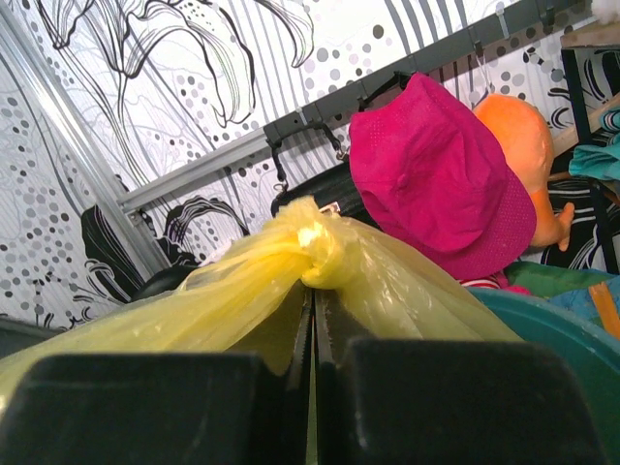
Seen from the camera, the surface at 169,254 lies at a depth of 77.6 cm.
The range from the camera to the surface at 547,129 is 42.6 cm.
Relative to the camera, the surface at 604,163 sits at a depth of 42.3 cm.
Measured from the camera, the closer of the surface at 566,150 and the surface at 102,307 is the surface at 566,150.
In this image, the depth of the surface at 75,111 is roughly 68.4 cm.
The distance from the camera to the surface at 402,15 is 47.5 cm.
